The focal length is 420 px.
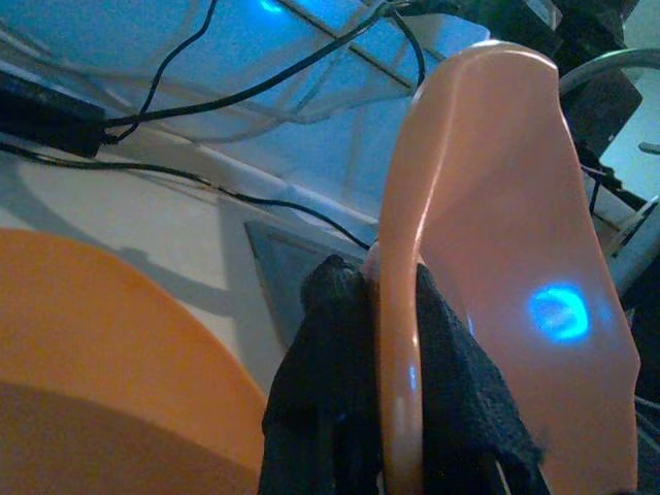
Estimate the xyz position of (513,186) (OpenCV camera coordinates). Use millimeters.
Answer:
(69, -24, 158)

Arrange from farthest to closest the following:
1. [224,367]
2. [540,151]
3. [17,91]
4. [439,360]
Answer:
[17,91]
[224,367]
[540,151]
[439,360]

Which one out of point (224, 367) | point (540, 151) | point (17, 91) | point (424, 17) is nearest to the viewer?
point (540, 151)

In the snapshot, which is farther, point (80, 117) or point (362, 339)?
point (80, 117)

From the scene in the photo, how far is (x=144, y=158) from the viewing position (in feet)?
1.343

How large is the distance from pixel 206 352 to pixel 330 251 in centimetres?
27.4

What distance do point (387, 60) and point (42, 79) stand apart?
12.55 inches

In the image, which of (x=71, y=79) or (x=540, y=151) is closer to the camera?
(x=540, y=151)

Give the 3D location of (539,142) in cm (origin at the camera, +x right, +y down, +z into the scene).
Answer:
(7.4, -3.8, 14.6)

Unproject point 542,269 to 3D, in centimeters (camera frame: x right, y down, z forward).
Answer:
(9.1, 0.9, 17.8)

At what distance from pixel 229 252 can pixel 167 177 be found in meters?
0.120

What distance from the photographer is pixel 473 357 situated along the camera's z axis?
6.3 cm

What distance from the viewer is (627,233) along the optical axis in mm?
661

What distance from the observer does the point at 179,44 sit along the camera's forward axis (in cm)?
36.7

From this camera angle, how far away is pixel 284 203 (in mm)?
495

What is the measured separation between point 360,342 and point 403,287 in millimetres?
11

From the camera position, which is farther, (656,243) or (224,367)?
(656,243)

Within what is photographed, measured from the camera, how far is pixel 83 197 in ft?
1.023

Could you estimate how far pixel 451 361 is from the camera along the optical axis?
0.062 meters

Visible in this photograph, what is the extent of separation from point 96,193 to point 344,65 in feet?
0.864

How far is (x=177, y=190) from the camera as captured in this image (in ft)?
1.323

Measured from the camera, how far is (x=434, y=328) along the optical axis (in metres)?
0.066

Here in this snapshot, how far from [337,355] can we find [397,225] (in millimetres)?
25
